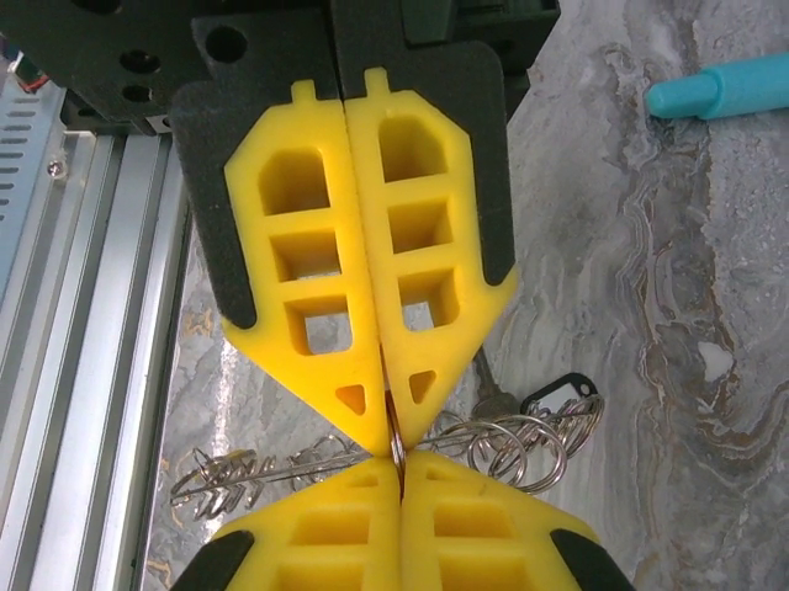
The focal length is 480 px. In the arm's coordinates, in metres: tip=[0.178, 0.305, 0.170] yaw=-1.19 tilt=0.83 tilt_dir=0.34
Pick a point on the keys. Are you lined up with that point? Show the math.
Keys: at (491, 382)
Going straight down, the gripper lands at: (388, 487)
Offset right in the image ≈ 0.054 m
Offset up in the image ≈ 0.051 m
Image right, in the arm's axes = (cos(yaw), sin(yaw)) = (cos(-1.19), sin(-1.19)) = (0.372, -0.928)
Image up, in the arm's axes = (-sin(yaw), cos(yaw)) = (0.928, 0.372)
Move = offset right × image right + offset up × image up = 0.054 × (0.372, -0.928) + 0.051 × (0.928, 0.372) = (0.067, -0.031) m
Goal = tip + move = (0.178, 0.305) + (0.067, -0.031) = (0.245, 0.274) m
Distance to move = √(0.067² + (-0.031)²) = 0.074 m
Lined up (within 0.02 m)? 0.074 ≥ 0.02, so no
